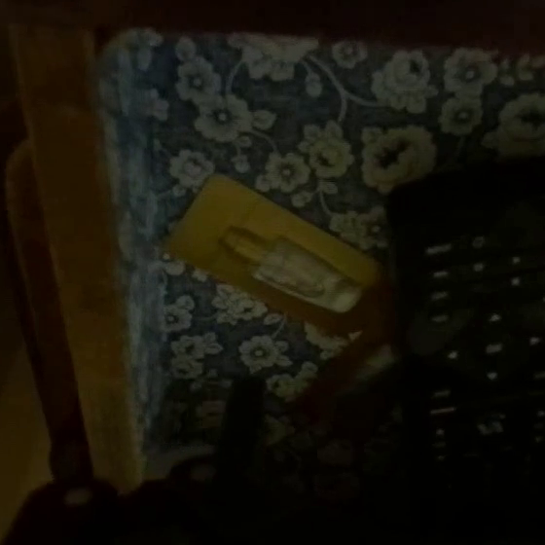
Prompt: Tapping the remote on its left edge sends it which way, away from the centre or toward the centre of the image?
Response: away from the centre

Prompt: Where should a robot be, right or left of the remote, to push it away from the side edge of the picture it's nearest?
Response: right

